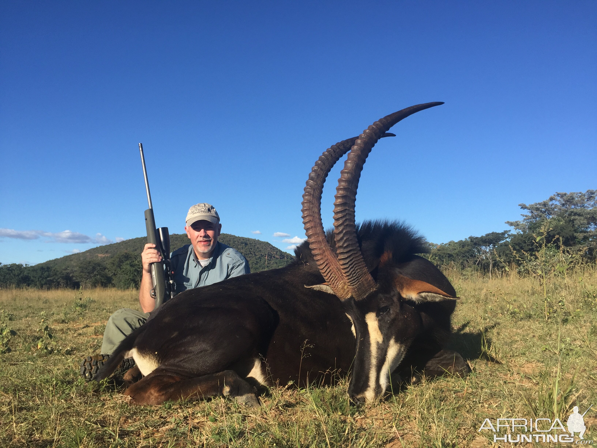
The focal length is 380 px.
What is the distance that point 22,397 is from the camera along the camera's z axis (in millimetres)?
3516

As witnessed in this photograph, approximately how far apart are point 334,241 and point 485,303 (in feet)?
15.7

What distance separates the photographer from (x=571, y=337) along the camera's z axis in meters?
4.61

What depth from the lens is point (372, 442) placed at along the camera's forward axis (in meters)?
2.45

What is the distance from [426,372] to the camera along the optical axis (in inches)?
161

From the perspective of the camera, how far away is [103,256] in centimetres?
6400

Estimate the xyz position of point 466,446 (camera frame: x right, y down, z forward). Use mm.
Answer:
(1051, 1391, 2408)

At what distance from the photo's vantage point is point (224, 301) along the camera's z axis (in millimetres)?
3975

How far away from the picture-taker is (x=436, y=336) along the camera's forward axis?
4.11 meters

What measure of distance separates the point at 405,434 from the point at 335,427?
0.49 metres

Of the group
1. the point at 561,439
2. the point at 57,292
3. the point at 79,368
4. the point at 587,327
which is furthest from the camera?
the point at 57,292

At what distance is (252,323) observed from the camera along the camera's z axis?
12.4ft

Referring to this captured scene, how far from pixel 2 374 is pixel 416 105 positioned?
5399 mm

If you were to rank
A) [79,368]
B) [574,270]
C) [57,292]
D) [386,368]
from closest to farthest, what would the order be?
[386,368] → [79,368] → [574,270] → [57,292]

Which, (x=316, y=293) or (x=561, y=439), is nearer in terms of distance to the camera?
(x=561, y=439)

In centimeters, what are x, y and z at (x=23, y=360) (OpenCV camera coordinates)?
(-377, 187, 528)

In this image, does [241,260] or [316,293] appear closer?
[316,293]

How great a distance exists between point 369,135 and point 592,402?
2767 millimetres

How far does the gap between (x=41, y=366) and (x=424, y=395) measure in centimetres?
458

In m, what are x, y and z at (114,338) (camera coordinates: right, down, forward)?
(-2.36, 1.47, 4.95)

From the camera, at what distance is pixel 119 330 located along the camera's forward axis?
494cm

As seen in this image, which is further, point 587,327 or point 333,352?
point 587,327

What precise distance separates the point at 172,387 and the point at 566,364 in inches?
147
